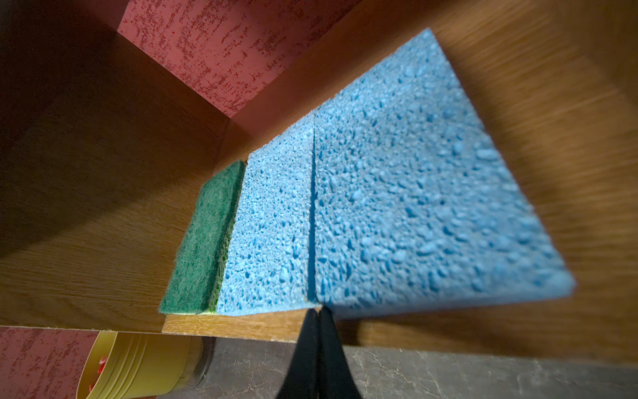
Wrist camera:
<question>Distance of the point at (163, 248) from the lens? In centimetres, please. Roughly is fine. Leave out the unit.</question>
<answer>22</answer>
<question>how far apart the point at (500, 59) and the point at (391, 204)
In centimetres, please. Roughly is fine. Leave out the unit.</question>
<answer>8</answer>
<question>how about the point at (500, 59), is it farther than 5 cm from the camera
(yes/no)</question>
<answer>Yes</answer>
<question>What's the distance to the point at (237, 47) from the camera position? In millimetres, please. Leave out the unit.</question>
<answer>407</answer>
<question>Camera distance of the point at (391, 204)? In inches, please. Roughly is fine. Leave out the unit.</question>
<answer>3</answer>
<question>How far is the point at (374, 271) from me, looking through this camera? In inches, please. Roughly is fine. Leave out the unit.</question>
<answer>3</answer>
